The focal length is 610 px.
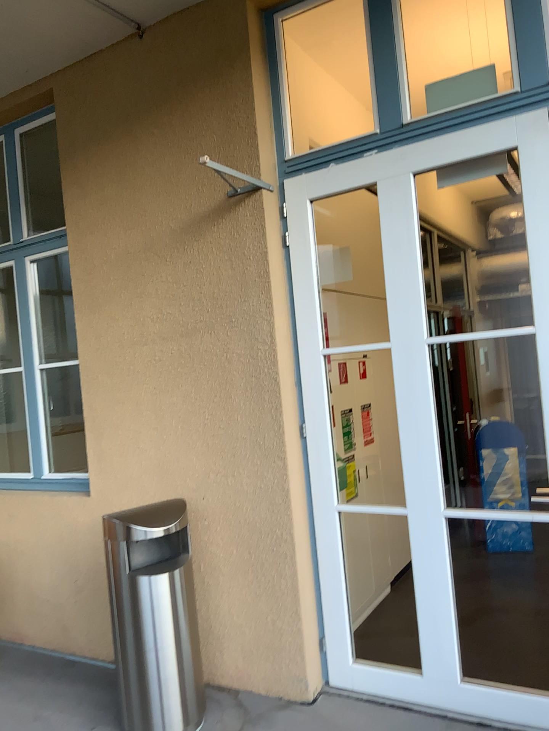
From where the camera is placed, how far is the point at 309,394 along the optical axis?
303 cm

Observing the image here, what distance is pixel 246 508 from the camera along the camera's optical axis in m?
3.10

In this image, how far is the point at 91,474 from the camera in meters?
3.66

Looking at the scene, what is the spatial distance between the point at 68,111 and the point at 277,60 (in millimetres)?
1378

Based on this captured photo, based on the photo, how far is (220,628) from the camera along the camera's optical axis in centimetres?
319

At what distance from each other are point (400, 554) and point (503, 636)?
36.3 inches

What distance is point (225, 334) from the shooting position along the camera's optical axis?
10.3 feet

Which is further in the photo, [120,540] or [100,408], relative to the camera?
[100,408]

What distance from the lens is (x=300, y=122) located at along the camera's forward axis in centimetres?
404

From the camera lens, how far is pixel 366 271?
4.63 meters

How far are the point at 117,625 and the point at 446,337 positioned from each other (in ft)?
6.44

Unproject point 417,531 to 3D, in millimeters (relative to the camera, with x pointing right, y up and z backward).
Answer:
(663, -800, -2797)

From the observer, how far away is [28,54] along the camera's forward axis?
3.43 m

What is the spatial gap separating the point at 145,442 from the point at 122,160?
1.61 m

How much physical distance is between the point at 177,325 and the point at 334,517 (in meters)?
1.31

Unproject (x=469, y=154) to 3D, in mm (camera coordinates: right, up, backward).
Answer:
(851, 885, -2645)

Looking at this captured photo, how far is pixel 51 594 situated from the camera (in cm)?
386

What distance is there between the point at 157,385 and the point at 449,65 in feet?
8.78

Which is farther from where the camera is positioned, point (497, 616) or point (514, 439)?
point (514, 439)

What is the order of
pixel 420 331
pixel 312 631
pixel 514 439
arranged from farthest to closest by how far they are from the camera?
pixel 514 439
pixel 312 631
pixel 420 331

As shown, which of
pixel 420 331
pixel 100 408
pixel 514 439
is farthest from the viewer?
pixel 514 439

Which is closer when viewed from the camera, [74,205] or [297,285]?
[297,285]

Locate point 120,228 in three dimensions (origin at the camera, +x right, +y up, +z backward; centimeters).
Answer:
(-88, 74, -348)
